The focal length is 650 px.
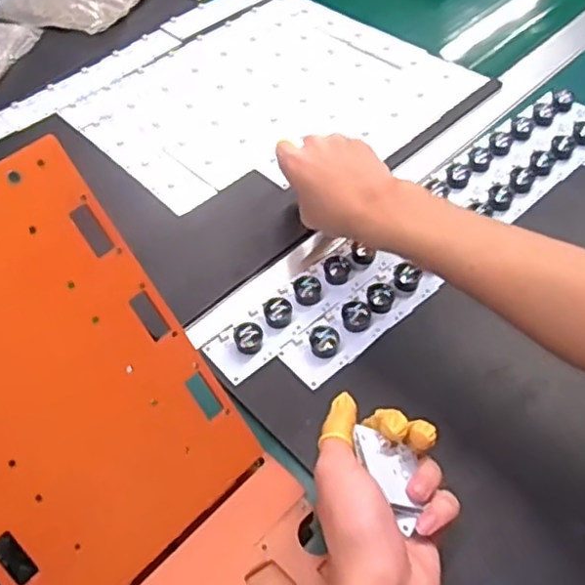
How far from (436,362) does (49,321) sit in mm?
298

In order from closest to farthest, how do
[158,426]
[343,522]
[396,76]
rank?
1. [343,522]
2. [158,426]
3. [396,76]

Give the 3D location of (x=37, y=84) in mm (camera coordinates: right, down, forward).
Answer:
(-297, -242, 736)

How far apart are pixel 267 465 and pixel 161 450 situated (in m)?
0.077

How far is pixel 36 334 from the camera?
0.349 meters

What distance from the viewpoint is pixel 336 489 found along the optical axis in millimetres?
357

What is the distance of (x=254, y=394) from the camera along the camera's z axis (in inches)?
19.47

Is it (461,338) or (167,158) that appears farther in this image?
(167,158)

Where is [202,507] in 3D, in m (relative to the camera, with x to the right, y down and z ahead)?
(-0.055, 0.131, 0.397)

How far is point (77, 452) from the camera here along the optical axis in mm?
358

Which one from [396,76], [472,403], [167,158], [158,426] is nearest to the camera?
[158,426]

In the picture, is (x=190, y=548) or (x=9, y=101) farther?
(x=9, y=101)

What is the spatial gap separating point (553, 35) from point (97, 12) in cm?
55.1

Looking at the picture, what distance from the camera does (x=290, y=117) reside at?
70.3 cm

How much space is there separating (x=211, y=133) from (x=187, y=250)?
0.171 m

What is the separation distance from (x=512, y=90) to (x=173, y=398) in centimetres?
54.8

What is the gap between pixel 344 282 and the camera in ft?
1.822

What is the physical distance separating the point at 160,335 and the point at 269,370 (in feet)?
0.457

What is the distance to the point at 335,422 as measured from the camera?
39.4cm

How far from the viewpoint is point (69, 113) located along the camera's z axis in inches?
27.51

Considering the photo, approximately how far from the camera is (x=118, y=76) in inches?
29.07

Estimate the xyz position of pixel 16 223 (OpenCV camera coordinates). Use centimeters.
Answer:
(-14.9, -3.7, 34.2)

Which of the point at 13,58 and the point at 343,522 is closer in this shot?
the point at 343,522
